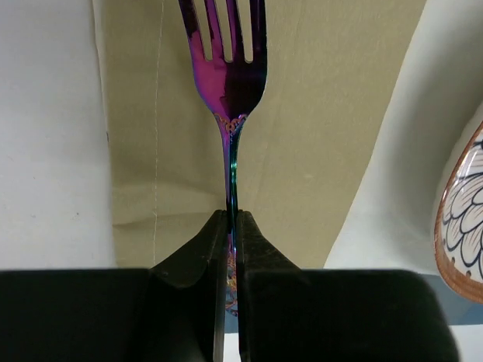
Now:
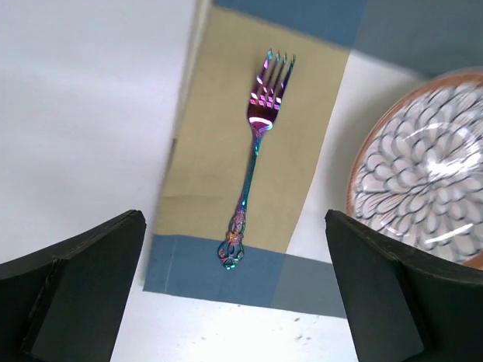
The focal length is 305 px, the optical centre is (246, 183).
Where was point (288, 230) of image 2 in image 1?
[326, 241]
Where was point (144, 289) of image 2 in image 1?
hidden
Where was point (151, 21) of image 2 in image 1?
out of view
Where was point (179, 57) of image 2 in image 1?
out of view
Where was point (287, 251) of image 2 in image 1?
[326, 266]
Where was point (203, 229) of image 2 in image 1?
hidden
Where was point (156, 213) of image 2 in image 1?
[115, 246]
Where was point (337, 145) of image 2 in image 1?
[416, 101]
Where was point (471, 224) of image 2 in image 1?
out of view
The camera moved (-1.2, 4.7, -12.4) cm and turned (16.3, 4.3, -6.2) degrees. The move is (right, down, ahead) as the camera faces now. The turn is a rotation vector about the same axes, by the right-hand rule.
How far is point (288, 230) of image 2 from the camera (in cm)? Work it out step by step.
In image 1: (326, 241)
Lens distortion: small
Without the rotation = (326, 241) rotated by (-16.3, -4.3, 6.2) degrees = (297, 345)
Disparity in y = 345 - 230 = 115 px
Pixels from centre = 345 - 183 = 162 px
Depth = (focal length · move down - pixels from centre · move ahead) / disparity = (305 · 4.7 - 162 · (-12.4)) / 115 = (1433.5 - (-2008.8)) / 115 = 3442.3 / 115 = 29.9 cm
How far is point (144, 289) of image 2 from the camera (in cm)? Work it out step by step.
In image 1: hidden, so can't triangulate
Estimated depth ≈ 30.0 cm
